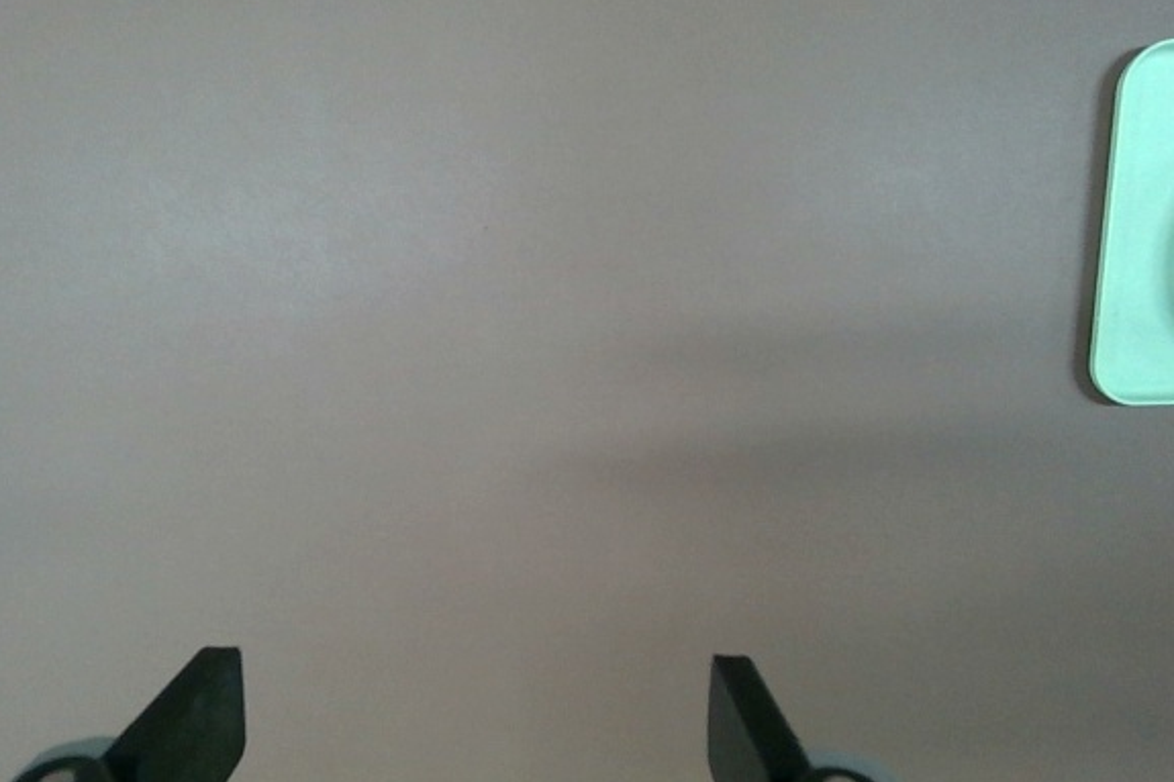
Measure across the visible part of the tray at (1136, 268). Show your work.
Physical size: about 25.3 cm
Edge pixels: (1132, 62), (1132, 403)
Apparent size = 403 - 62 = 341 px
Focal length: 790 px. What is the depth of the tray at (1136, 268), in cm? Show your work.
Distance = focal length * physical size / apparent size = 790 * 25.3 / 341 = 58.6 cm
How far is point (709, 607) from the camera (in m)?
0.64
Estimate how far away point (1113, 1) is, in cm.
56.9
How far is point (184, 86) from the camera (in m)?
0.58
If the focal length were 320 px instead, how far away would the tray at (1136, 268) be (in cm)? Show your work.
Distance = focal length * physical size / apparent size = 320 * 25.3 / 341 = 23.7 cm
